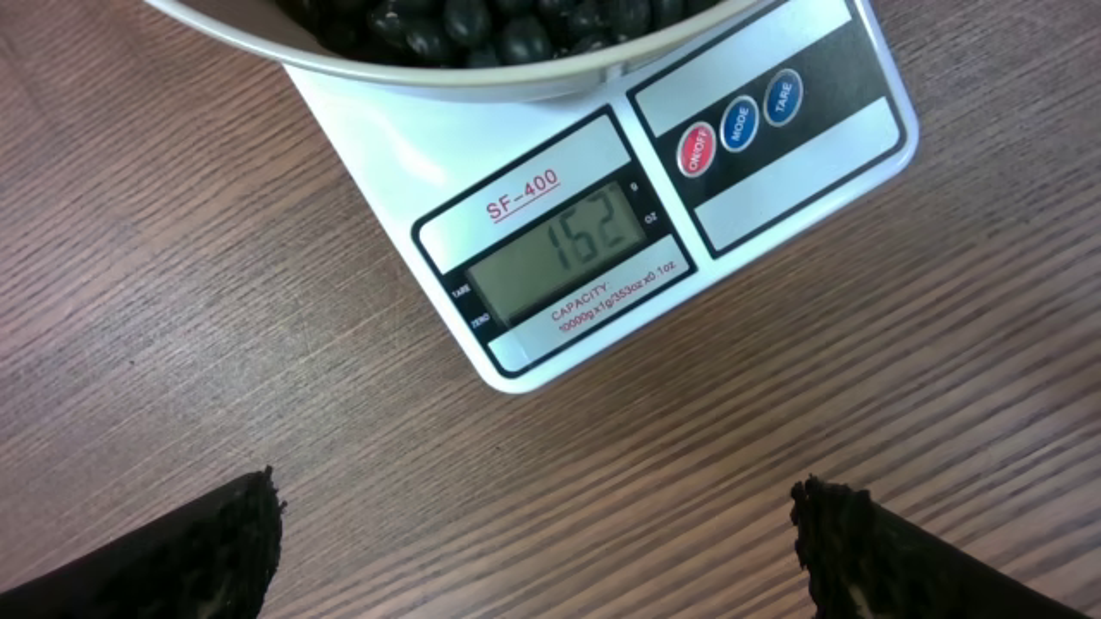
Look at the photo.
(1) Distance between the display at (544, 263) and the scale at (575, 207) please
Solution: 19 mm
(2) How wide does the display at (544, 263) measure?
Solution: 21 mm
(3) Measure longest side of the display at (544, 263).
Solution: 51 mm
(4) Depth estimate for the display at (544, 263), please.
Solution: 165 mm
(5) How far does the scale at (575, 207) lie from the point of view of this shot?
Solution: 162 mm
